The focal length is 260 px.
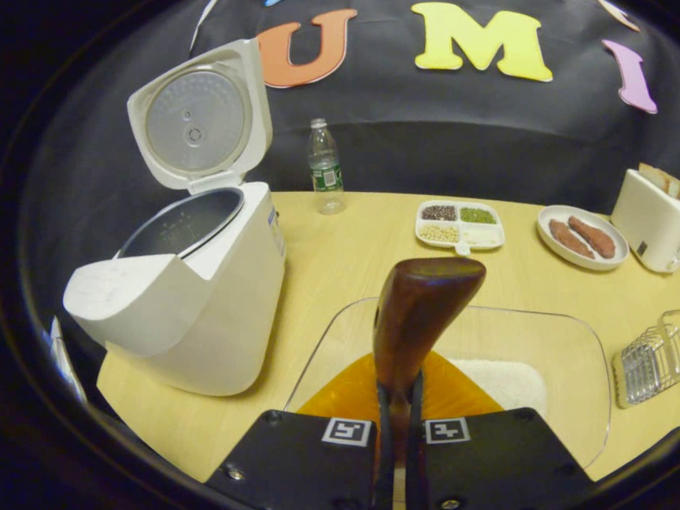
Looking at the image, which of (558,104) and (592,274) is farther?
(558,104)

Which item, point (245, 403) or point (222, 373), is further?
point (245, 403)

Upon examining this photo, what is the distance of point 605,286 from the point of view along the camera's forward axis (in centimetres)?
22.2

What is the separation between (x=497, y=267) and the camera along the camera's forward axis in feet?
1.060

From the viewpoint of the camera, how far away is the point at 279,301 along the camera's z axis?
0.349m

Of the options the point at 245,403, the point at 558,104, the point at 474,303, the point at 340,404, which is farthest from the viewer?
the point at 558,104

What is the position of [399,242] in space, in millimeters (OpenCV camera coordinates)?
(100, -25, 418)

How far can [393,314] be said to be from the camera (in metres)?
0.077

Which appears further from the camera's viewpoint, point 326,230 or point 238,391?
point 326,230

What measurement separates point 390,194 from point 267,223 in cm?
36.9

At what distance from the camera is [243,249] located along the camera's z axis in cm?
23.7

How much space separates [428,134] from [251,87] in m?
0.468

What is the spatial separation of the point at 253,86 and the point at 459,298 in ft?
1.058

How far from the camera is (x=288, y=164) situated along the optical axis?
0.704 m

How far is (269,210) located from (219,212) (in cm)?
8.9

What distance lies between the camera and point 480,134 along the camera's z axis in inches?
19.13

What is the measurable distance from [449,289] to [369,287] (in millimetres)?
279

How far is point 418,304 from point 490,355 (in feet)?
0.736

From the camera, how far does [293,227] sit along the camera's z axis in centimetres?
52.8

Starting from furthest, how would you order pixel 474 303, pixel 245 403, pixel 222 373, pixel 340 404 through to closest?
pixel 474 303 > pixel 245 403 > pixel 222 373 > pixel 340 404

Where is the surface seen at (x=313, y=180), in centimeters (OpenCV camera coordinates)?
(-5.9, -17.1, 50.1)

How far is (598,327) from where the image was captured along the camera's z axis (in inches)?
7.10

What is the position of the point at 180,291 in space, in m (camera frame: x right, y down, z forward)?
(-0.111, 0.027, 0.146)
